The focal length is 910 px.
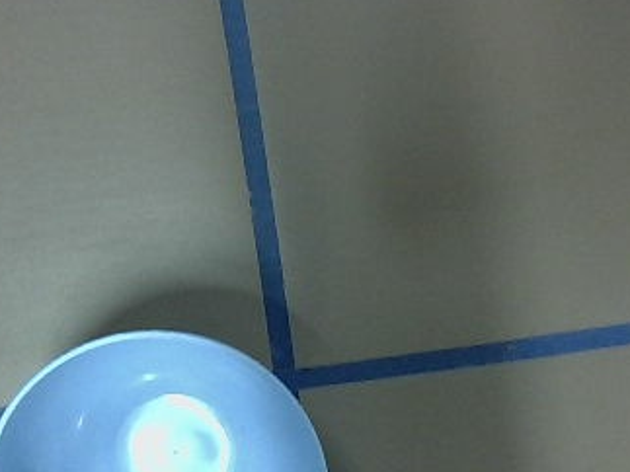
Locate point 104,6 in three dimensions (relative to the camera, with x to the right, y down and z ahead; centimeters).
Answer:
(-9.2, -10.0, 40.8)

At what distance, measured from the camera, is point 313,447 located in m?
0.385

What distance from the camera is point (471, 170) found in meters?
0.421

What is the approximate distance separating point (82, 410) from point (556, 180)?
24.3cm

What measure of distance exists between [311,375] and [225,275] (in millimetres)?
63

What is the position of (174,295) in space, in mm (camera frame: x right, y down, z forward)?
(-66, 28, 430)

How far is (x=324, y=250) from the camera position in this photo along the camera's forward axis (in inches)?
16.79

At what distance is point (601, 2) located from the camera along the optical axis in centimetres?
41.0

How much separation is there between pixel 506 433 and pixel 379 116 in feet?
0.541

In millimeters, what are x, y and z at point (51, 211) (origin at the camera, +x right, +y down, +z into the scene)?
(-121, -11, 422)

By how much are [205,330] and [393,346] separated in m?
0.089

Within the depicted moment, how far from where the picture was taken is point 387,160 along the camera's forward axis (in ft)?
1.377

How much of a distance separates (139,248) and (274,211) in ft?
0.213

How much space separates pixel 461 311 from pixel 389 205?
0.061 metres

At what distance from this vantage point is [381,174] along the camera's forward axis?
1.381ft

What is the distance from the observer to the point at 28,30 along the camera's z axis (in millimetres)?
409

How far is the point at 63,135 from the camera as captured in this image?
0.417m

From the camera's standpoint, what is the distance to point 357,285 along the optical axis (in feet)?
1.407
